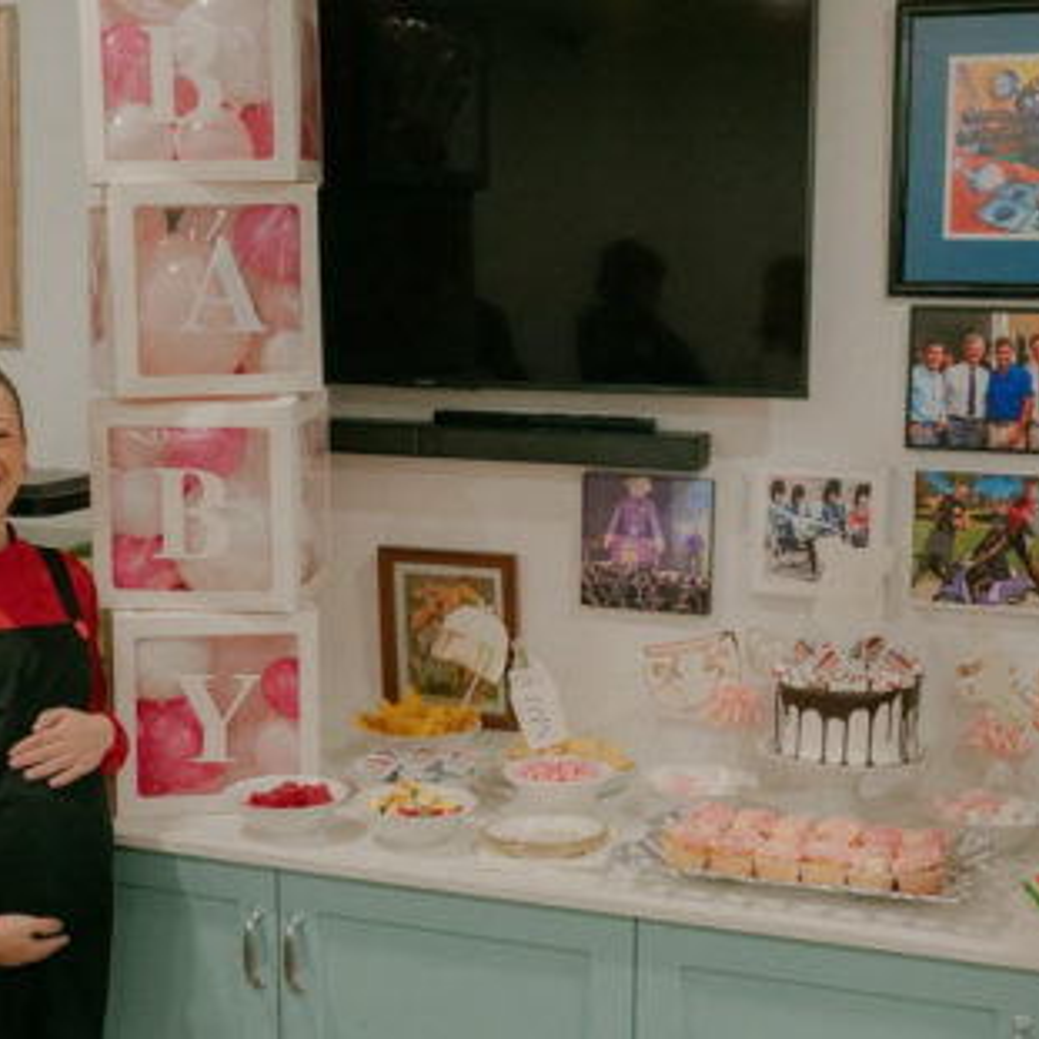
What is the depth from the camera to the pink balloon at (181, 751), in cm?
262.1
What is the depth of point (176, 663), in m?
2.605
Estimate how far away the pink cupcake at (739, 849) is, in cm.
231.2
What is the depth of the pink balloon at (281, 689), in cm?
264.1
